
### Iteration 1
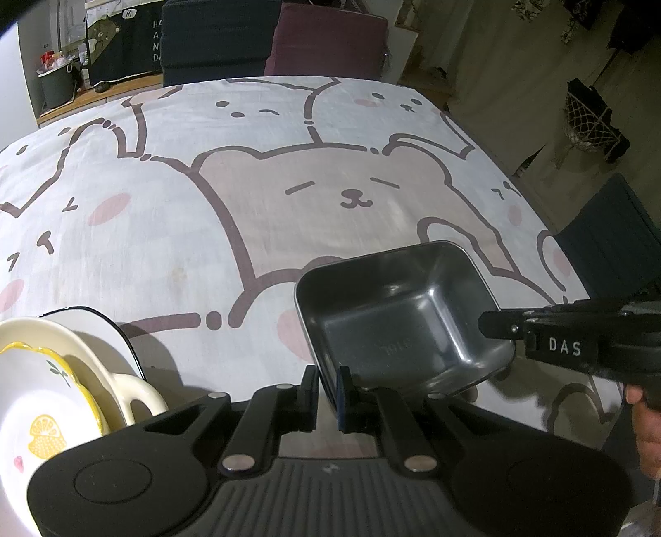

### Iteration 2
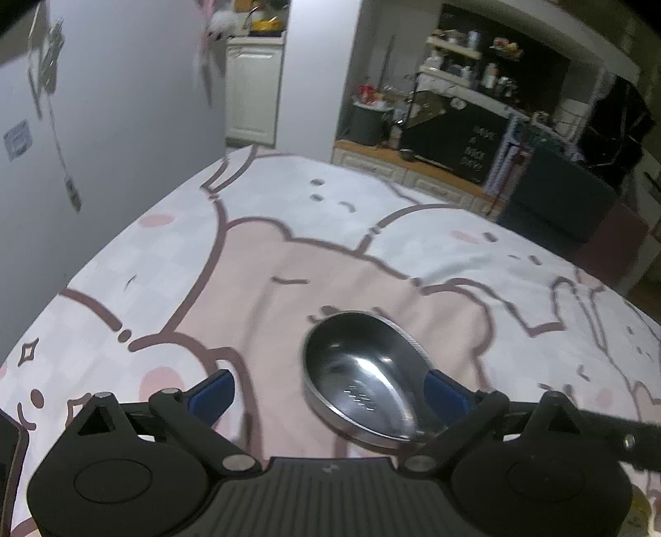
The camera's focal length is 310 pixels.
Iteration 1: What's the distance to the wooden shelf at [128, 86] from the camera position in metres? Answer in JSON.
{"value_m": 1.24}
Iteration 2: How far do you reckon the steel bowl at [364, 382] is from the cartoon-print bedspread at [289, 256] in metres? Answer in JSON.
{"value_m": 0.17}
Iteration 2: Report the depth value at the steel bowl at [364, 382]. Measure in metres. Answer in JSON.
{"value_m": 0.23}
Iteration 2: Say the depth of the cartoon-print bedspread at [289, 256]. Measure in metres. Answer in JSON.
{"value_m": 0.34}
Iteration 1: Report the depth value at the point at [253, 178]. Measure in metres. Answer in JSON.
{"value_m": 0.30}
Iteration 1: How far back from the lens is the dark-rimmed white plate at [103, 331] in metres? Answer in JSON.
{"value_m": 0.16}
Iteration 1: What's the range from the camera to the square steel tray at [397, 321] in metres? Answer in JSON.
{"value_m": 0.23}
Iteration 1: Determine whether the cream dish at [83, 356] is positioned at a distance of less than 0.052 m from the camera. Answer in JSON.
{"value": false}
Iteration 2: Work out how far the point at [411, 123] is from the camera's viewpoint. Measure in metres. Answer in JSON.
{"value_m": 1.72}
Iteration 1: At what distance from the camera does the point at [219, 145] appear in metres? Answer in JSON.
{"value_m": 0.31}
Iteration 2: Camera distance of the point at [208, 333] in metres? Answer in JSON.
{"value_m": 0.26}
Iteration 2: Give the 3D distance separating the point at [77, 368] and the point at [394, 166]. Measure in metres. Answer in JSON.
{"value_m": 2.05}
